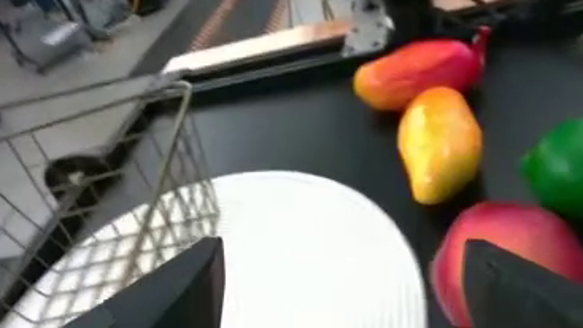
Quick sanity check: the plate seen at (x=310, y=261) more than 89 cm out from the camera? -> No.
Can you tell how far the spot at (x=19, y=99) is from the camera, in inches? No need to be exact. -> 138 in.
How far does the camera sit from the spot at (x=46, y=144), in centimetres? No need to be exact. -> 281 cm.
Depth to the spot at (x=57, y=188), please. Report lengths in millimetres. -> 597 mm.
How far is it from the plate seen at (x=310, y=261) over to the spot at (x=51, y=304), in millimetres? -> 237 mm.
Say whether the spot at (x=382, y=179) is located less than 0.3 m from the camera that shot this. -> No.
